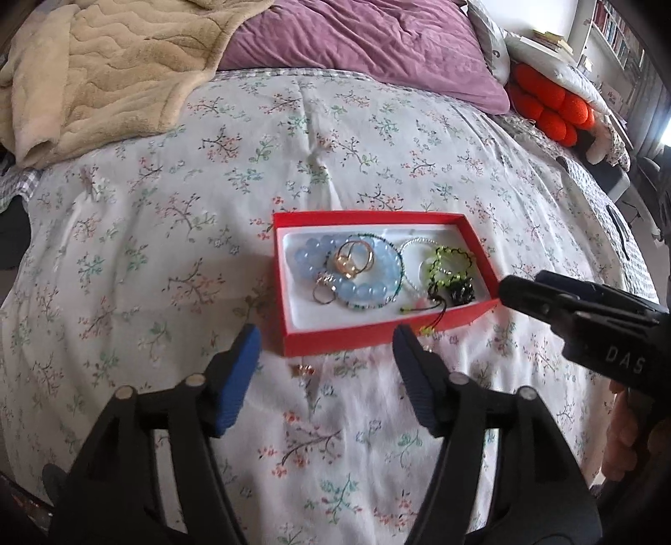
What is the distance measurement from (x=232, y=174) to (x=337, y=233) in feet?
0.518

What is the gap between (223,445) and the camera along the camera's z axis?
13.8 centimetres

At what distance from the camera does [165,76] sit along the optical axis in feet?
1.063

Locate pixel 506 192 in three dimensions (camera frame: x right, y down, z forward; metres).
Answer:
(0.300, -0.119, 0.338)

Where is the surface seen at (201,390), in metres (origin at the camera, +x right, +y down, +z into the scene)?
(-0.038, 0.039, 0.067)

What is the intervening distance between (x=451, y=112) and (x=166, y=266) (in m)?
0.536

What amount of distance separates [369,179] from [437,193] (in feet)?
0.301

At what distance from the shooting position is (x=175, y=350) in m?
0.170

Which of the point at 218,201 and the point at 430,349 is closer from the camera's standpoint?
the point at 430,349

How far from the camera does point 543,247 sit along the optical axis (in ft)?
0.973

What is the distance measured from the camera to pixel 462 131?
0.369 metres

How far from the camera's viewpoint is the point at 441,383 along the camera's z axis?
74 mm

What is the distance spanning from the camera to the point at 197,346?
0.172m

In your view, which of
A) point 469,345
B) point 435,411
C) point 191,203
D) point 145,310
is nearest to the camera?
point 435,411

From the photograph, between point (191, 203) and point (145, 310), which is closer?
point (145, 310)

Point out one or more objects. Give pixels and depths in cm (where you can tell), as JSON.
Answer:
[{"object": "floral bedspread", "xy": [168, 235], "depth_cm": 22.1}, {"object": "red box", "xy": [389, 335]}]

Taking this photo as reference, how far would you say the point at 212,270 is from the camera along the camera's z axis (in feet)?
0.684

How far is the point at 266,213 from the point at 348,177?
110 millimetres
